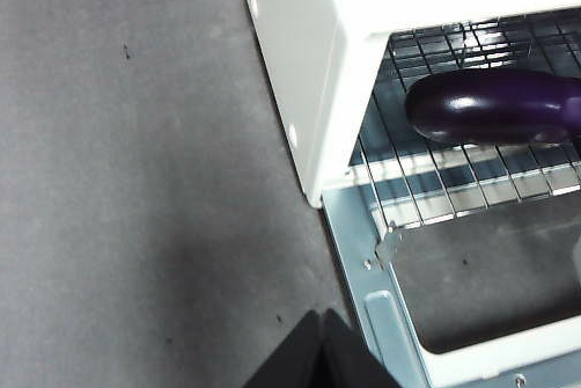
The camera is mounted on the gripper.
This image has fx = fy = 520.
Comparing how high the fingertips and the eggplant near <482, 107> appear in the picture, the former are lower.
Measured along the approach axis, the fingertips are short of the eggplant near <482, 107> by 7.7 inches.
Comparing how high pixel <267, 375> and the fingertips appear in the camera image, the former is lower.
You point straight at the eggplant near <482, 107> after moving 3.6 inches right and 0.6 inches up.
